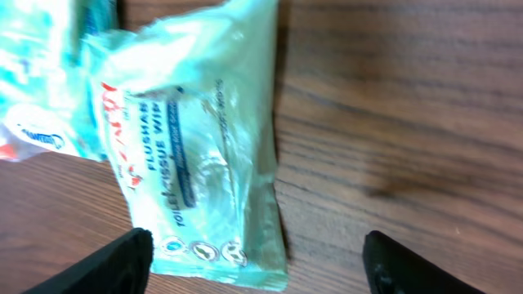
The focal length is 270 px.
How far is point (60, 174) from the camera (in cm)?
16.8
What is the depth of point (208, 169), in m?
0.099
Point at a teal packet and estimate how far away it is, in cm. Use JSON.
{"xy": [182, 73], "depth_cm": 8.9}
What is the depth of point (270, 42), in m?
0.095
